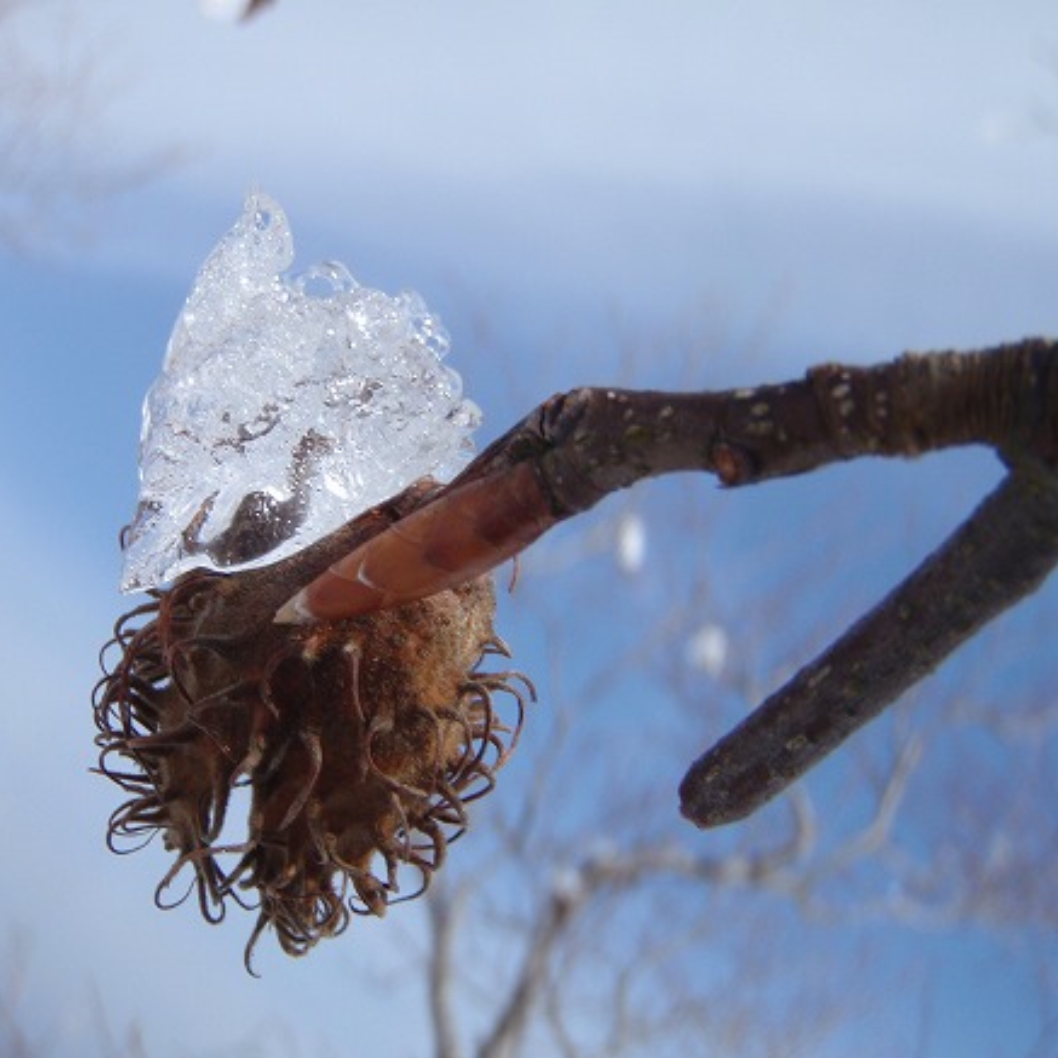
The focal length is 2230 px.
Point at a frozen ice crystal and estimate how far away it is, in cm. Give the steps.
Position in the image: (284, 407)
Endpoints: (124, 587), (405, 291)
Span in the image = √((405 − 124)² + (587 − 291)²) = 408 px
Physical span ≈ 2.0 cm
Depth = focal length × physical span / span in the image = 2230 × 2.0 / 408 = 10.9 cm
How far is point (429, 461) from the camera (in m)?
0.10
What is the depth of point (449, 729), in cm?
11.0
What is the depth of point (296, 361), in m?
0.11
